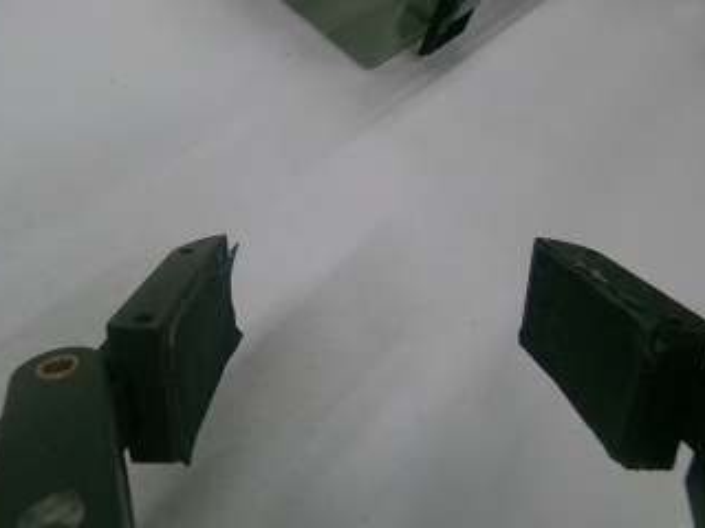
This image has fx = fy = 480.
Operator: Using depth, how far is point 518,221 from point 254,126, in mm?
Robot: about 100 millimeters
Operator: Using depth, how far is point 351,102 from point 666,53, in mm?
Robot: about 183 millimeters
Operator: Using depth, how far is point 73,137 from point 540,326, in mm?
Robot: about 142 millimeters
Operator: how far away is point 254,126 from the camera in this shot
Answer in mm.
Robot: about 163 millimeters
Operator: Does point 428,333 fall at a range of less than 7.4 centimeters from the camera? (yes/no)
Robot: no
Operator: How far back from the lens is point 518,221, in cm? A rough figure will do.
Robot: about 18 centimeters
